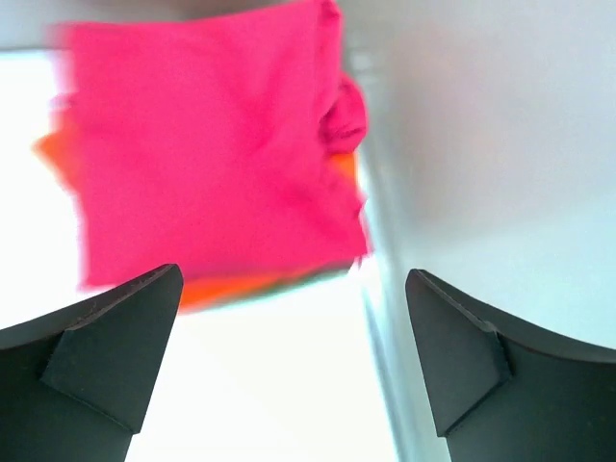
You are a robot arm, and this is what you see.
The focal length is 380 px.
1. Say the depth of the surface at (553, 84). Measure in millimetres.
494 mm.
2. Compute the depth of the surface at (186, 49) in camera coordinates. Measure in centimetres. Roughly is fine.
28 cm.
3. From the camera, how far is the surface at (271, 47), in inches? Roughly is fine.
11 in.
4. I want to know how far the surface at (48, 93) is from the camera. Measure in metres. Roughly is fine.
0.35 m.
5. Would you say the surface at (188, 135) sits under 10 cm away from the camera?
No.
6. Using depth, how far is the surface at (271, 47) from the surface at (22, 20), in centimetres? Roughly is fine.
24 cm.
